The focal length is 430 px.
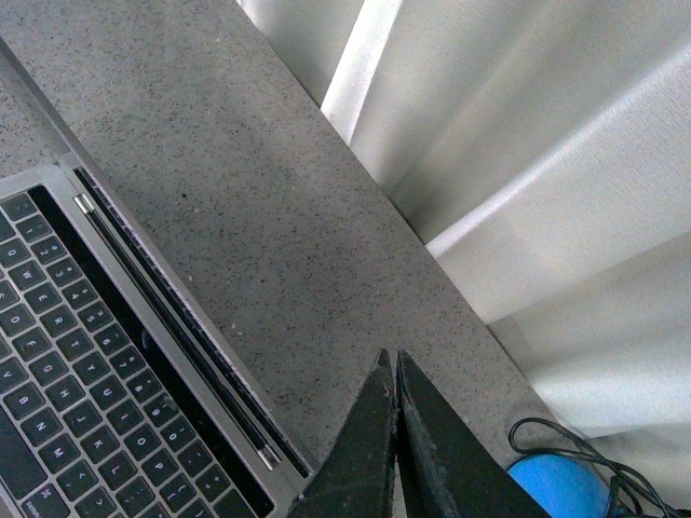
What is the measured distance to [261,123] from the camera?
397mm

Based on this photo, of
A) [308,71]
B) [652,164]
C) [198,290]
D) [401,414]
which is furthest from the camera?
[308,71]

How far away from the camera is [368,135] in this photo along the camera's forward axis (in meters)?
0.39

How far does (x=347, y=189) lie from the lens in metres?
0.40

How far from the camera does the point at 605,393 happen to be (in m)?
0.32

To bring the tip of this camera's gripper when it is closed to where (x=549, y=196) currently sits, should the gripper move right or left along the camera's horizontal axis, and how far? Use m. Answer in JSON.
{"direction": "right", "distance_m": 0.121}

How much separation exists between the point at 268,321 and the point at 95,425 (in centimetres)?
12.9

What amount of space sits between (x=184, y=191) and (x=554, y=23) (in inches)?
11.34

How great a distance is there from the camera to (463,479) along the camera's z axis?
6.2cm

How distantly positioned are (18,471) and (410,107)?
35.3 centimetres

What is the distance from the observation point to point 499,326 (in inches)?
15.76

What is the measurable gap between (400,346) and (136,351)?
198mm

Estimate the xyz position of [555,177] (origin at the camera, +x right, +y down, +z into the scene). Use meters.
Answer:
(0.127, -0.053, 0.259)

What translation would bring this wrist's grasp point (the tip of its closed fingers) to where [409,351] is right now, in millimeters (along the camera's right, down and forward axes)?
(45, 50, 258)

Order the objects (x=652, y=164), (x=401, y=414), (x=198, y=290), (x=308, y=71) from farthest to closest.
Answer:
(x=308, y=71) > (x=198, y=290) > (x=652, y=164) > (x=401, y=414)

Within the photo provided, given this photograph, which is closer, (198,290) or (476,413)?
(198,290)

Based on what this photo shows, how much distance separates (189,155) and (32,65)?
143 millimetres

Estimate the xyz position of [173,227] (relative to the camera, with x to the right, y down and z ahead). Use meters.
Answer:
(-0.134, -0.029, 0.332)

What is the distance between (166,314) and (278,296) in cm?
8.3

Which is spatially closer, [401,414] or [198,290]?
[401,414]

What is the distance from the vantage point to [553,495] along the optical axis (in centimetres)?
32.8

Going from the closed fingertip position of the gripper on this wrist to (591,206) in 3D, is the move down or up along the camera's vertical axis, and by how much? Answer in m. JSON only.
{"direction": "up", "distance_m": 0.057}

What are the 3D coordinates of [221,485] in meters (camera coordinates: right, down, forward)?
(-0.078, 0.139, 0.268)

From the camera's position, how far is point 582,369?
347mm

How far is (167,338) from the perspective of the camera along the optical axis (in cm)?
29.1

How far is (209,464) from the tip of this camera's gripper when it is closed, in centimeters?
22.2

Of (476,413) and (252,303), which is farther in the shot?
(476,413)
